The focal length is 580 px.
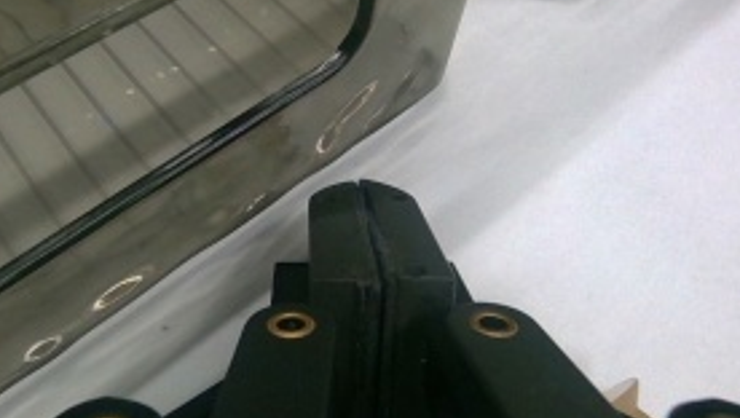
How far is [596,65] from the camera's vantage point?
147 millimetres

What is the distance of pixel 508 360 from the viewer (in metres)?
0.065

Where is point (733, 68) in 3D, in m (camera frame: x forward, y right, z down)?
(0.150, 0.087, -0.034)

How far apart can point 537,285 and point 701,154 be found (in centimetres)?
5.2

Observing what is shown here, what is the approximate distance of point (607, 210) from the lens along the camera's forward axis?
0.128 metres

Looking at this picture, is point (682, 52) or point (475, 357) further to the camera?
point (682, 52)

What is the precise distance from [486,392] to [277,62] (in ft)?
0.327

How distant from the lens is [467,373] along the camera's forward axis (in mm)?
65

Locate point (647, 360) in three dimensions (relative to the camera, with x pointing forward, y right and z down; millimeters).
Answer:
(114, 51, 28)

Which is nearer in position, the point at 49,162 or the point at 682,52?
the point at 49,162

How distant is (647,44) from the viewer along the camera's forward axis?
15.1 cm

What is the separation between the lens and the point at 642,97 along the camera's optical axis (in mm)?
143

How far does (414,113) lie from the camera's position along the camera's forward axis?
5.36 inches

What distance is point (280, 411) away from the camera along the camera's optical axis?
0.184 feet

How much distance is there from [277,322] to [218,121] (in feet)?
0.236

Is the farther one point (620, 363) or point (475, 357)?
point (620, 363)

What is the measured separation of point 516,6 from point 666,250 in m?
0.071

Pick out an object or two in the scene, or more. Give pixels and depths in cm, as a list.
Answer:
- smoky bin wall [71,140]: 12.2 cm
